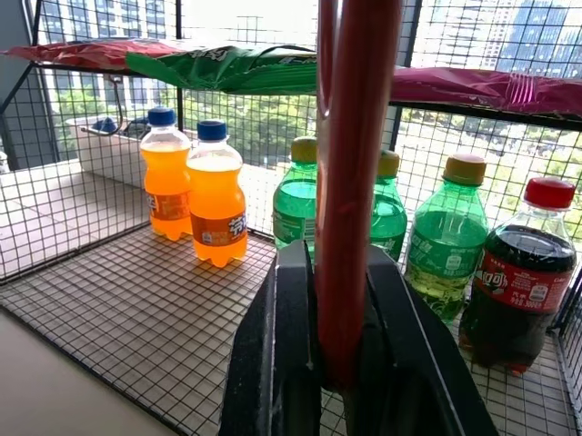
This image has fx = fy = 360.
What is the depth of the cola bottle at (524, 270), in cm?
28.5
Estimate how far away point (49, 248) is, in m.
0.42
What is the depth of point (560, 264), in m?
0.25
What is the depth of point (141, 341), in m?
0.30
